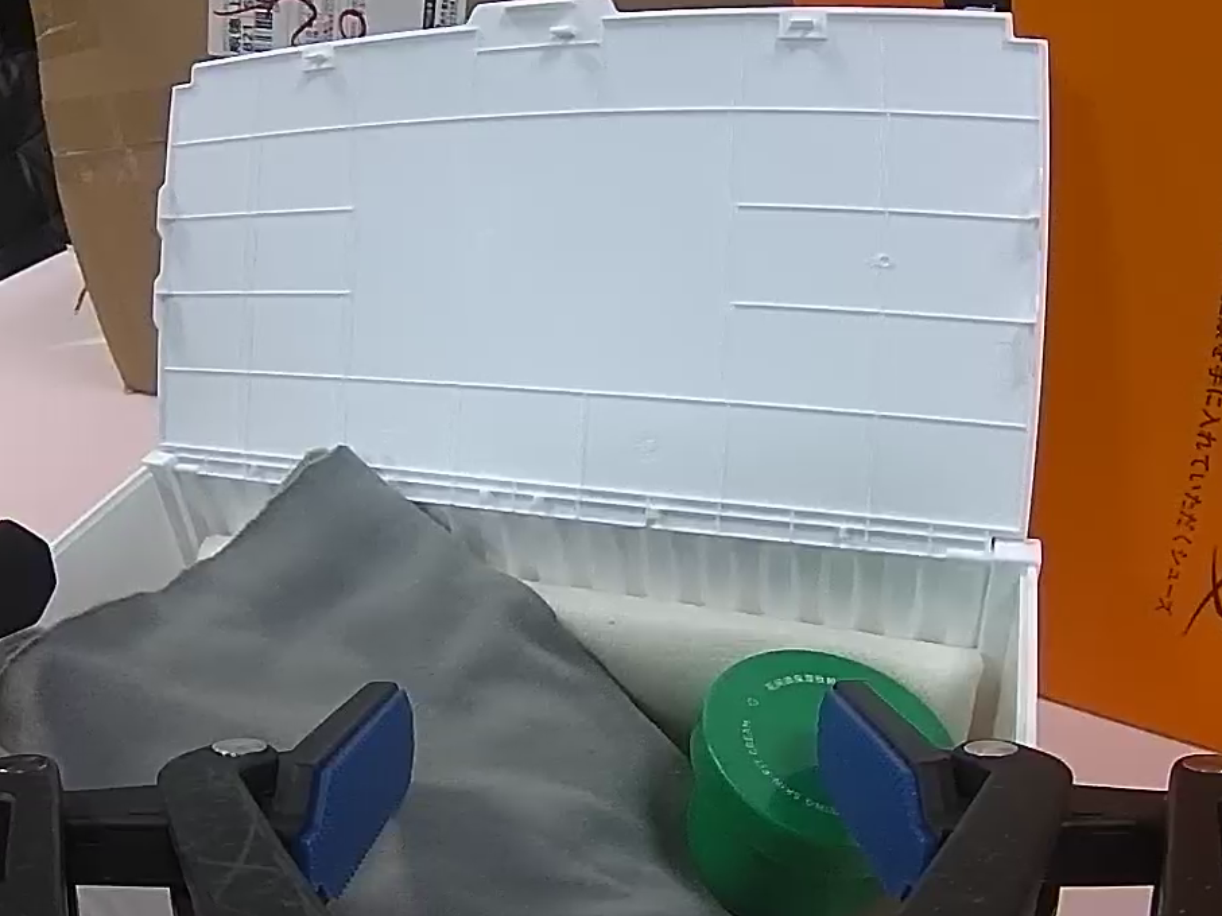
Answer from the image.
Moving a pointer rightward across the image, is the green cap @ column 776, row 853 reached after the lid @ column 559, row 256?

yes

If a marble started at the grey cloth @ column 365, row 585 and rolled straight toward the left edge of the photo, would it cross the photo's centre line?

no

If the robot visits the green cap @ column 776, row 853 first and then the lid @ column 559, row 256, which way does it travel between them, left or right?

left

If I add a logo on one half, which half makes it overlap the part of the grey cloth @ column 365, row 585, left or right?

left

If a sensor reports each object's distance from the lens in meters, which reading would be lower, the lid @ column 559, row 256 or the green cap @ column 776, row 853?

the green cap

